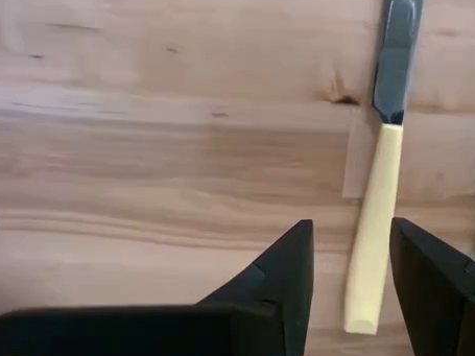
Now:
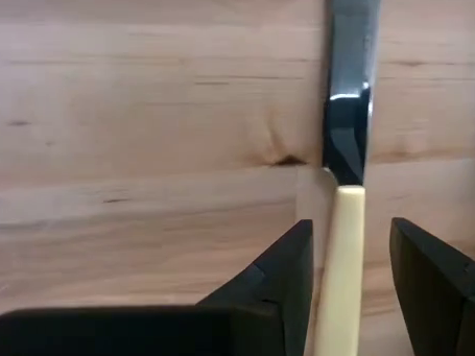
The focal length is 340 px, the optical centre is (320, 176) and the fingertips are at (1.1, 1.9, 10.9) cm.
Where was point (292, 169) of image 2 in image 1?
[348, 108]
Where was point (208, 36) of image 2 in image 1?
out of view
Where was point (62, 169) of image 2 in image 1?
[189, 85]
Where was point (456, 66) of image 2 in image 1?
out of view
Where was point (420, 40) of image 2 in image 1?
[458, 15]
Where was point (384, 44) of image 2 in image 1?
[428, 16]
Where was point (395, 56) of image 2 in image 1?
[437, 26]
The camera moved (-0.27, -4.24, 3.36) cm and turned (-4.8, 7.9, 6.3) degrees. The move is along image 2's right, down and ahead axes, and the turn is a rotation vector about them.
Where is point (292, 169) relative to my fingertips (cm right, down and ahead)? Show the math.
In image 1: (348, 108)
Lens distortion: small
With the camera's turn undone = (348, 108) rotated by (4.8, -7.9, -6.3) degrees = (292, 78)
Shift in y = 78 - 169 = -91 px
Pixels from centre = 78 - 176 = -98 px
Depth = (focal length * move down - pixels from centre * move ahead) / shift = (340 * (-4.24) - (-98) * 3.36) / (-91) = (-1441.6 - (-329.28)) / (-91) = -1112.32 / (-91) = 12.2 cm
Right of the camera = (x - centre x) * depth / focal length = (292 - 320) * 12.2 / 340 = -1.0 cm
Down from the camera = (y - centre y) * depth / focal length = (169 - 176) * 12.2 / 340 = -0.3 cm
Offset = (right, down, depth) - fingertips = (-1.0, -0.3, 12.2) - (1.1, 1.9, 10.9) = (-2.1, -2.2, 1.3) cm
Would closing now pinch that exact spot? no
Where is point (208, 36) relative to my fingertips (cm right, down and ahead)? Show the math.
In image 1: out of view, so can't triangulate
Estimated depth ≈ 9.9 cm
Right of the camera = (x - centre x) * depth / focal length = (208 - 320) * 9.9 / 340 = -3.3 cm
Down from the camera = (y - centre y) * depth / focal length = (36 - 176) * 9.9 / 340 = -4.1 cm
Offset = (right, down, depth) - fingertips = (-3.3, -4.1, 9.9) - (1.1, 1.9, 10.9) = (-4.4, -6.0, -1.0) cm
Would closing now pinch that exact spot? no
